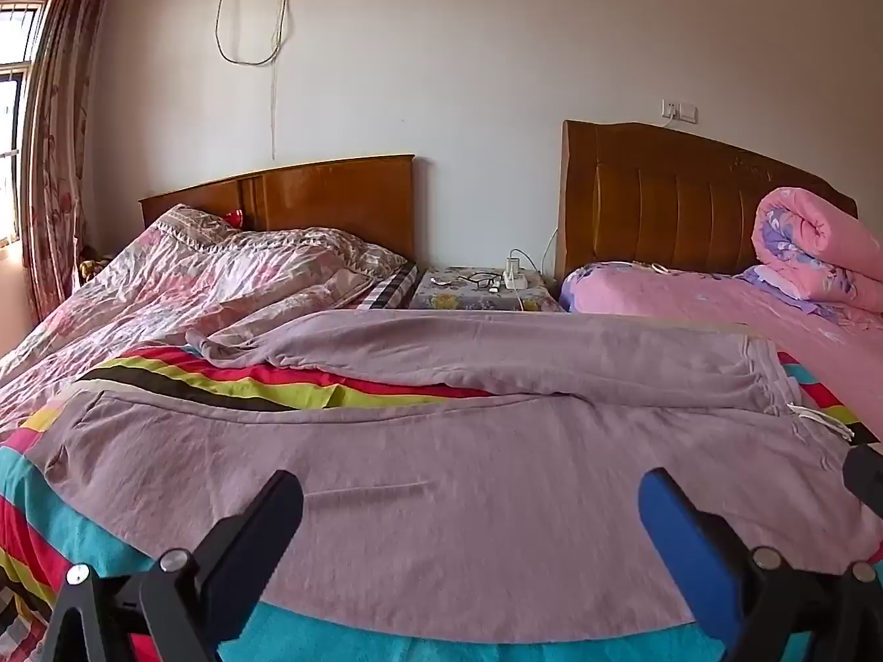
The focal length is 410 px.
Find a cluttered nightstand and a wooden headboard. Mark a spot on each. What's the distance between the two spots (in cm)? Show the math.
Cluttered nightstand: at (453, 288), depth ≈ 148.9 cm
Wooden headboard: at (672, 199), depth ≈ 143.8 cm
Offset across the image ≈ 98.0 cm
Depth offset = 148.9 − 143.8 = 5.1 cm
Distance = √(offset across the image² + depth offset²) = √(98.0² + 5.1²) = 98.1 cm
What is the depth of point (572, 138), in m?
1.413
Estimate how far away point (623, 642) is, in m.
0.188
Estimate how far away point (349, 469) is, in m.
0.320
